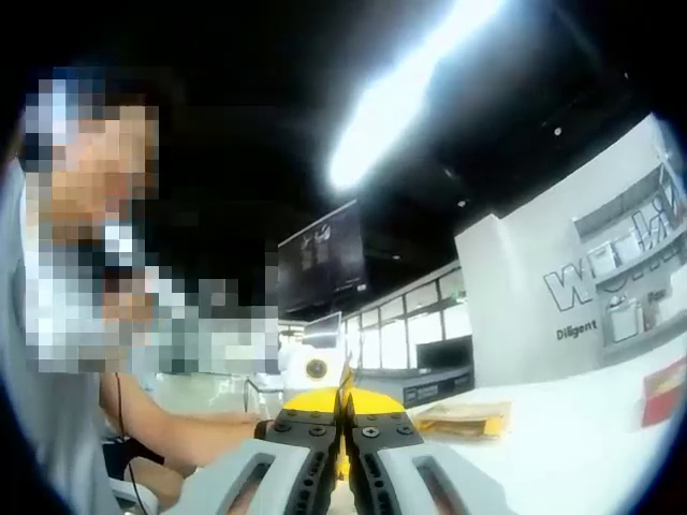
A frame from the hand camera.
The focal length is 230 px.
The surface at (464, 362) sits 2.81 m from the camera.
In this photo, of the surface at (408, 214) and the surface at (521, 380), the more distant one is the surface at (408, 214).
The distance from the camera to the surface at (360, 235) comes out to 0.75 m.
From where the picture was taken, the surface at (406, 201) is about 2.54 m away.
